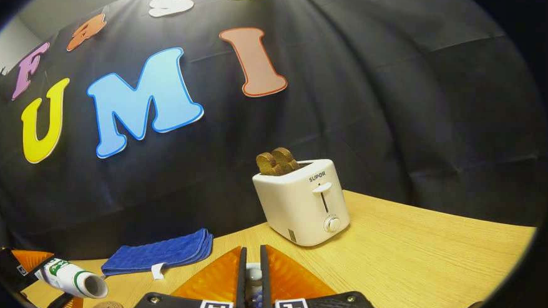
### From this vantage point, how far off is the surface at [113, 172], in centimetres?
~42.5 cm

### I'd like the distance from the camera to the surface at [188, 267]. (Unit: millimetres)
~337 mm

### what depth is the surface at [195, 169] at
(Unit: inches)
~20.1 in

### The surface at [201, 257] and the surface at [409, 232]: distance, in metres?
~0.419 m

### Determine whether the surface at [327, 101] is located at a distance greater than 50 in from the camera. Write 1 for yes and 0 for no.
0

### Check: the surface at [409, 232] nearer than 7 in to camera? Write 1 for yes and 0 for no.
0

